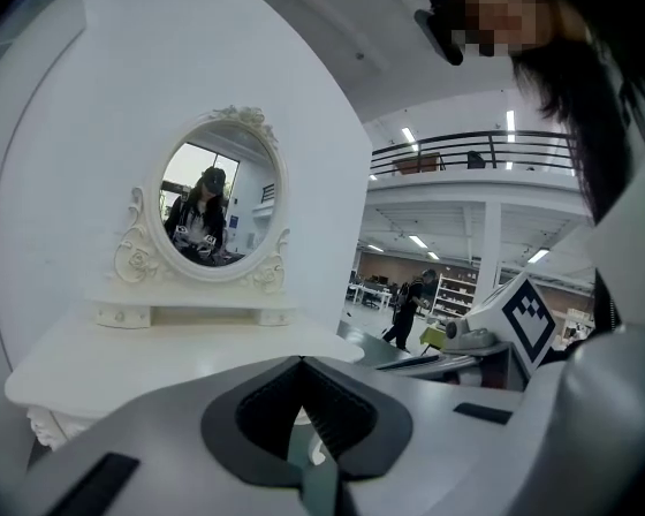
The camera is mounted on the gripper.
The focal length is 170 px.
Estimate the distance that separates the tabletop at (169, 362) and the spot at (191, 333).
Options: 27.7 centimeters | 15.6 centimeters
15.6 centimeters
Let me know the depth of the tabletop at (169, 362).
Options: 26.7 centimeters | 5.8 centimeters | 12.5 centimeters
26.7 centimeters
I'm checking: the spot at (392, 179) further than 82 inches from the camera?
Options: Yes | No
Yes
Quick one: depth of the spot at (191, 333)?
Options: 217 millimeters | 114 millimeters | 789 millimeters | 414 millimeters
414 millimeters
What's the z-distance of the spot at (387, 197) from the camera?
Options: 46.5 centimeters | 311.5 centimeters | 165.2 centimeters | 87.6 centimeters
311.5 centimeters
